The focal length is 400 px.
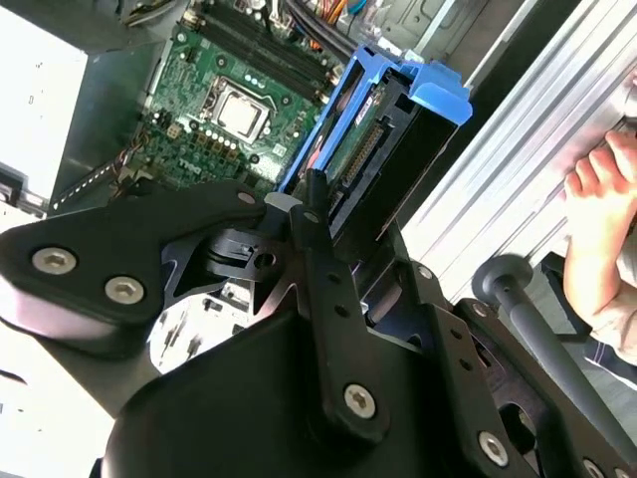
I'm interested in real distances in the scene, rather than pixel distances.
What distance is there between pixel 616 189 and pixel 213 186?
46.5 cm

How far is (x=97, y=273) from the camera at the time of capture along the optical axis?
0.068m

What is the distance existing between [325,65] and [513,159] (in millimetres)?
247

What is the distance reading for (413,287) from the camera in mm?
116

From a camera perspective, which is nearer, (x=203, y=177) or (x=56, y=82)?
(x=56, y=82)

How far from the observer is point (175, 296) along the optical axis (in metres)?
0.098

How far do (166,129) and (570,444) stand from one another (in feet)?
1.465

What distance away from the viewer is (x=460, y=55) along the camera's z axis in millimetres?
379

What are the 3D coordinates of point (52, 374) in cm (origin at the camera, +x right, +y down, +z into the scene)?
(-4.2, 2.2, 6.2)

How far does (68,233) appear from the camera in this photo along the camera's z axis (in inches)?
2.83

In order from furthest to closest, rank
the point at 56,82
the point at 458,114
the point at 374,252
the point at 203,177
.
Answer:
the point at 203,177
the point at 56,82
the point at 374,252
the point at 458,114

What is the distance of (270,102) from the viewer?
0.416m

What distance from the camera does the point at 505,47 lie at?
0.251 metres

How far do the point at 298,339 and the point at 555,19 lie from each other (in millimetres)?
267

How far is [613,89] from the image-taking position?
0.422 m

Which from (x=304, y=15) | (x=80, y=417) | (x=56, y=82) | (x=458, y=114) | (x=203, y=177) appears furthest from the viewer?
(x=203, y=177)

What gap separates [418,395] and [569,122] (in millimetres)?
475

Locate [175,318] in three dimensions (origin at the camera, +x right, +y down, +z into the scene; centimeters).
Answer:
(-20.9, 12.0, 57.8)

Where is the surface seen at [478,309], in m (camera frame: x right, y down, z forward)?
(0.049, 0.022, 0.120)

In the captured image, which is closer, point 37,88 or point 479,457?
point 479,457

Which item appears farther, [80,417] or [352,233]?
[352,233]

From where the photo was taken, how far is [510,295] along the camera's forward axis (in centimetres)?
50.4

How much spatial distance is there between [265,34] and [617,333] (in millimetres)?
631
